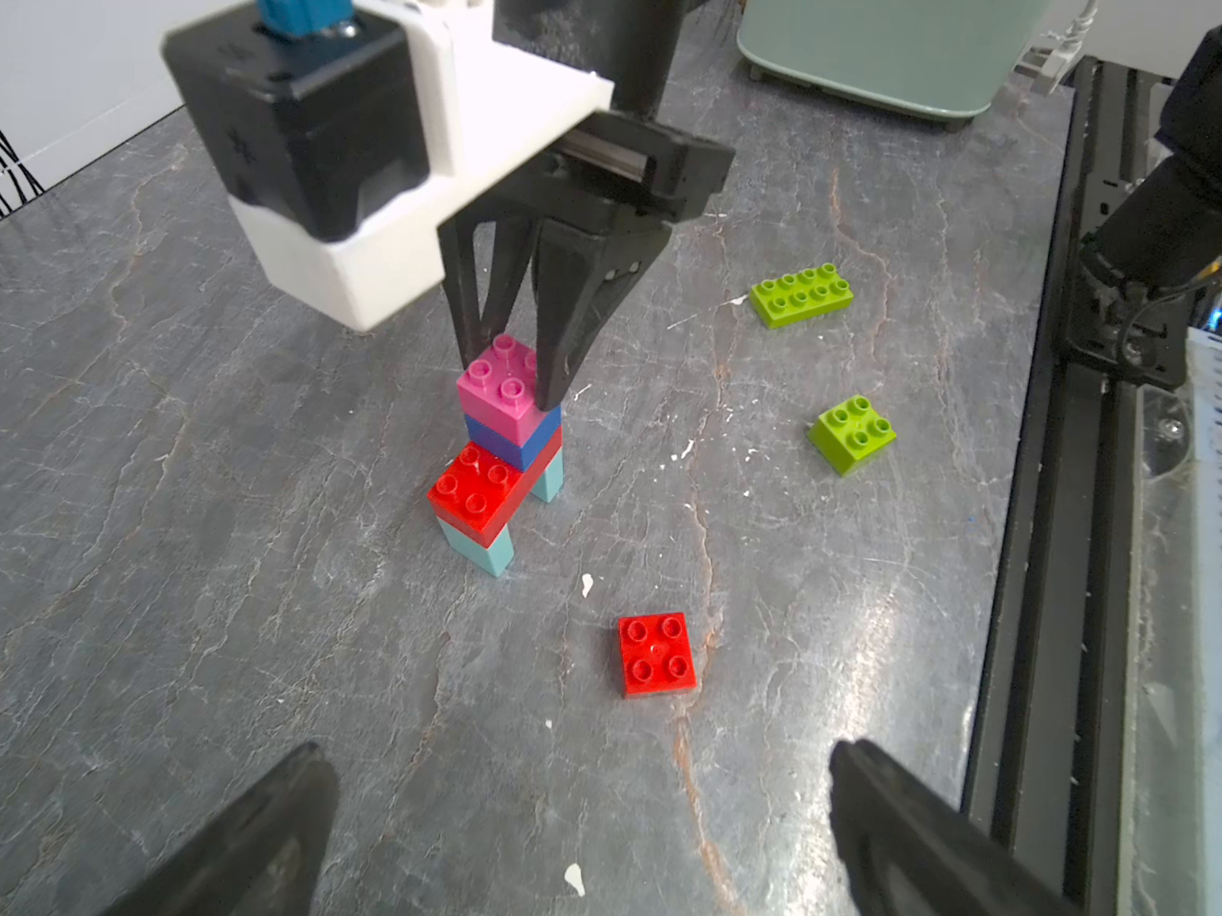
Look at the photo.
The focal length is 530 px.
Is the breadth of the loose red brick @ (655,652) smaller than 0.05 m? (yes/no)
yes

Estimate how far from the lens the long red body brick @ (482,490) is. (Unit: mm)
The long red body brick @ (482,490) sits about 236 mm away.

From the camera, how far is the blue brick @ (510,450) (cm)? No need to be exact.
About 23 cm from the camera.

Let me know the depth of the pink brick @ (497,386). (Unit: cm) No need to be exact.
22 cm, roughly.

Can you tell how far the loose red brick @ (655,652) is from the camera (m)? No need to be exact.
0.24 m.

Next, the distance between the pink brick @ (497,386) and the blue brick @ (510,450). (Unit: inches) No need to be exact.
approx 1 in

